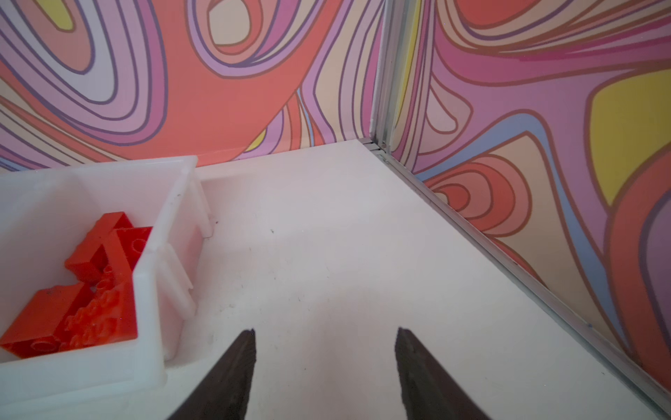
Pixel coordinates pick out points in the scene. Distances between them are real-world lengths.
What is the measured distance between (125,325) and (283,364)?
105 mm

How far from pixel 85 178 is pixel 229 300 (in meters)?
0.180

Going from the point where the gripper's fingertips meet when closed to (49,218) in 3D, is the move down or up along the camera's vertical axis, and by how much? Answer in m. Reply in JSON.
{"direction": "up", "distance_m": 0.043}

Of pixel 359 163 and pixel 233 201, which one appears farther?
pixel 359 163

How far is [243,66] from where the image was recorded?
37.1 cm

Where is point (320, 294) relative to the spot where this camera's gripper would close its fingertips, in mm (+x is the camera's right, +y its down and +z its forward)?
(-1, 24, 122)

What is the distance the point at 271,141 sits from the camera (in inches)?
17.69

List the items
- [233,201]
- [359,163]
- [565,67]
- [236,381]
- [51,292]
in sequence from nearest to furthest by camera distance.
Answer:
1. [236,381]
2. [51,292]
3. [565,67]
4. [233,201]
5. [359,163]

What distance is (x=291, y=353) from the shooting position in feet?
0.591

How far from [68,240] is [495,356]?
36.6 centimetres

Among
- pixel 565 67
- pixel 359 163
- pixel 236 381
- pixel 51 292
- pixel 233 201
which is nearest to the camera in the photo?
pixel 236 381

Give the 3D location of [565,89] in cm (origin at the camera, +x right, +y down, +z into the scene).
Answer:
(22.9, -10.5, 22.0)

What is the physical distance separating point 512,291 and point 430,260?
7.3 centimetres

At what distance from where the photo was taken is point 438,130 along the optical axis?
1.241ft

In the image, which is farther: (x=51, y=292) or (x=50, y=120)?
(x=50, y=120)

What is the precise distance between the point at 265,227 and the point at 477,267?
0.232 metres

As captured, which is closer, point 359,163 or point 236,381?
point 236,381

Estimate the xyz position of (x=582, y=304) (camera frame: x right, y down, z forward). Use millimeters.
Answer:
(271, 93, 245)

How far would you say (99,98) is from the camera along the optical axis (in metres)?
0.333

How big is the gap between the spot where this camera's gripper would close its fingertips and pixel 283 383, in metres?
0.100

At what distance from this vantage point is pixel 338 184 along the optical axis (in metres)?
0.348

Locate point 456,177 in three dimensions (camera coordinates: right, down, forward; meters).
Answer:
(0.207, -0.044, 0.364)

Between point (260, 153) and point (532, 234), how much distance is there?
42.7 centimetres

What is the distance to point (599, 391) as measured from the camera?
162 millimetres

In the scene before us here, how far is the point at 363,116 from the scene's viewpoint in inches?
19.19

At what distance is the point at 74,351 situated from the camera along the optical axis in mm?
139

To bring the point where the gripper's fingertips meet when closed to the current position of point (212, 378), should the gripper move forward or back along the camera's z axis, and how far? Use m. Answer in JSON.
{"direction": "back", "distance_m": 0.027}
